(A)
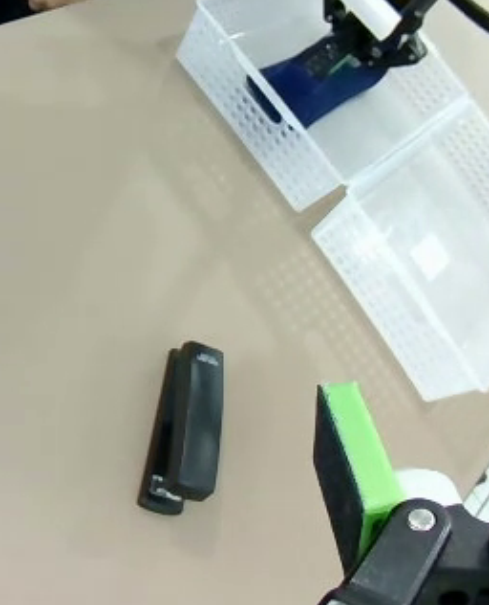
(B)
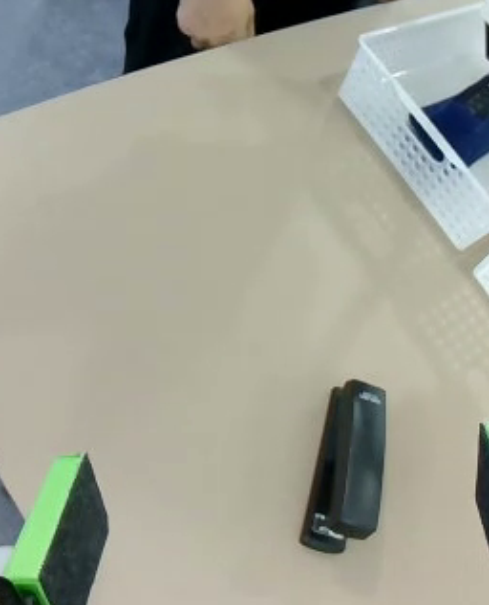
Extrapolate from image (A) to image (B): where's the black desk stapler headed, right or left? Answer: Right.
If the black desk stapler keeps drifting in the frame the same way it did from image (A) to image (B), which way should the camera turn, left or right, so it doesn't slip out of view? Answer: Right.
